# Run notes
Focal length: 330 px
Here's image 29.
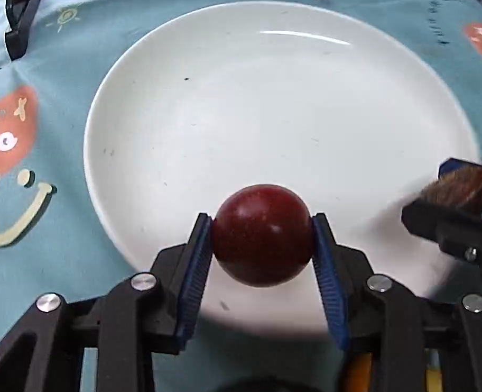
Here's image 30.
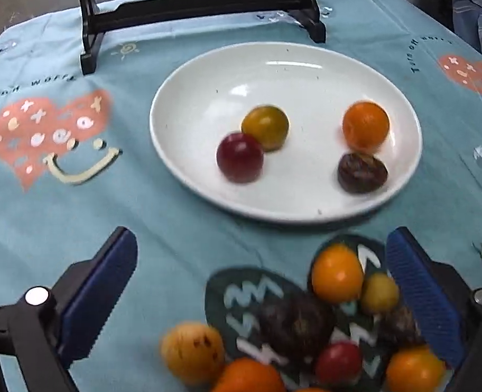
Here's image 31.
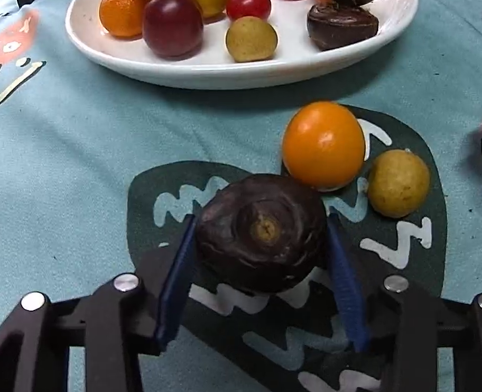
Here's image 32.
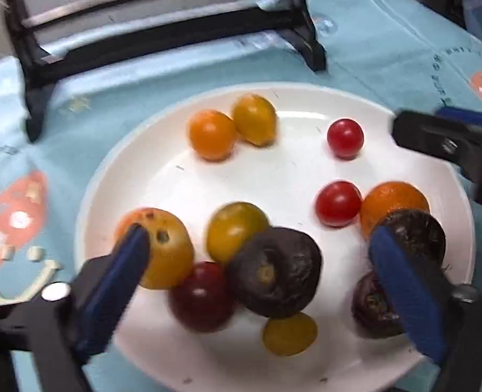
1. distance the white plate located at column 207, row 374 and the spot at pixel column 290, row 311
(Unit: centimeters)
5
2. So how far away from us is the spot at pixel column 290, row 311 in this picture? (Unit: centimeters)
14
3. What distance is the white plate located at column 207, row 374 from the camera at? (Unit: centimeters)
15
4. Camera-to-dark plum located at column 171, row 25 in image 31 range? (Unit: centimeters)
15
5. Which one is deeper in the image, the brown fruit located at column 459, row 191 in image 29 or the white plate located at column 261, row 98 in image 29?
white plate
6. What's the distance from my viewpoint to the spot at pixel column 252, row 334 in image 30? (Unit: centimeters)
20
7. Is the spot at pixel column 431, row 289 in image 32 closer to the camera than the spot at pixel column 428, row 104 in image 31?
yes
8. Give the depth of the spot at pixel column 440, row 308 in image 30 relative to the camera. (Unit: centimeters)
7
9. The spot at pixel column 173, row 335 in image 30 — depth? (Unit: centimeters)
17
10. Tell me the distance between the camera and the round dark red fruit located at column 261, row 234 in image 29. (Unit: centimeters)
11
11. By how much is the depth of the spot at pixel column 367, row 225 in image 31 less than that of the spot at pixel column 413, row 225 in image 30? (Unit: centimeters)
12
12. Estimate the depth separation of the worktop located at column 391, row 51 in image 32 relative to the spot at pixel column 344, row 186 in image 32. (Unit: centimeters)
15
